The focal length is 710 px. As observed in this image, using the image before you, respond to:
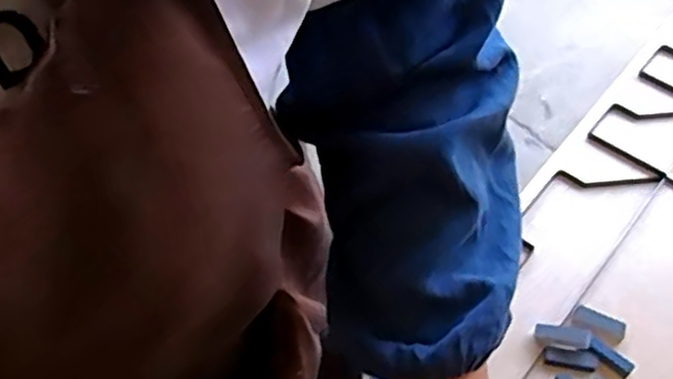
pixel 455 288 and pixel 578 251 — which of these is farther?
pixel 578 251

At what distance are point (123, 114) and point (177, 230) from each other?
0.161 ft

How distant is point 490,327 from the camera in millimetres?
350

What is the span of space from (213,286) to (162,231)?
51mm

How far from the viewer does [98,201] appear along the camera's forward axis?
0.696 ft

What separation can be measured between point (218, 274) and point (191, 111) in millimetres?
78

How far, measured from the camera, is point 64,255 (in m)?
0.212

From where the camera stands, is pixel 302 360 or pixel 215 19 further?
pixel 302 360

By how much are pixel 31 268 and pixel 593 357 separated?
408 millimetres

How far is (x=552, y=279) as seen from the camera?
0.587 meters

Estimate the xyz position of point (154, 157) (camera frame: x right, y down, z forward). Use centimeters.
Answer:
(-5.5, -1.0, 21.8)

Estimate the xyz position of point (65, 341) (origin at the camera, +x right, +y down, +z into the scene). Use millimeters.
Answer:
(-86, 48, 232)

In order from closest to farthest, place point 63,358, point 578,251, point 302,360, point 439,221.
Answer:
point 63,358, point 439,221, point 302,360, point 578,251

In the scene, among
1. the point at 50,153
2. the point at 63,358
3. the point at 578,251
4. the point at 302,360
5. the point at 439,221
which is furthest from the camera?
the point at 578,251

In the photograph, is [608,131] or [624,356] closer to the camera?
[624,356]

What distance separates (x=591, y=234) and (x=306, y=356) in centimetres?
26.6

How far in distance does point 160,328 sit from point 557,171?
0.428m

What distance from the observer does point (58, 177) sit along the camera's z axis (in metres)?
0.200

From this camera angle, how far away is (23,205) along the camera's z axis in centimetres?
19.6

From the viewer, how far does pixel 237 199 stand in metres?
0.260

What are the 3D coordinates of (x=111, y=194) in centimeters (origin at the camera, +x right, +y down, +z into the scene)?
(-6.6, 0.2, 21.4)

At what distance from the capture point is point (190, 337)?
0.288 meters

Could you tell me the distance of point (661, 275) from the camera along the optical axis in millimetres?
545
